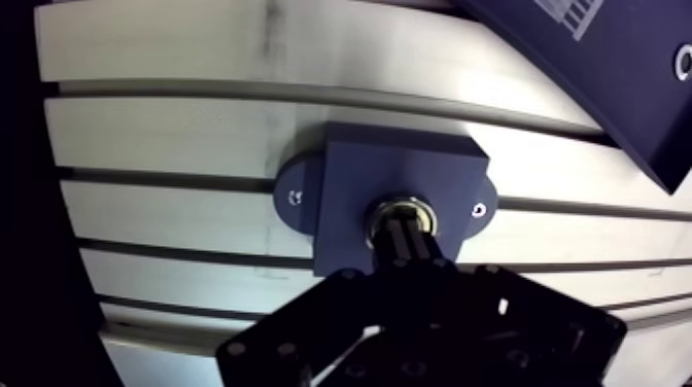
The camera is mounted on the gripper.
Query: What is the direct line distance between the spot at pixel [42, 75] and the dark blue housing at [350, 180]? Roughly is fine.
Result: 17 cm
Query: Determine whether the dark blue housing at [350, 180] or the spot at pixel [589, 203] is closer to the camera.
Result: the dark blue housing at [350, 180]
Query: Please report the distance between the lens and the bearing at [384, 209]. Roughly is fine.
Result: 17 cm
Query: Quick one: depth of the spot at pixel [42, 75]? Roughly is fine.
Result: 16 cm
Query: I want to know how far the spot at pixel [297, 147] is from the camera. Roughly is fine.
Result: 19 cm
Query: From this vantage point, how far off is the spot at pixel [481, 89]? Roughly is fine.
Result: 18 cm
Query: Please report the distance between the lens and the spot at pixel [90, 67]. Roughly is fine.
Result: 16 cm
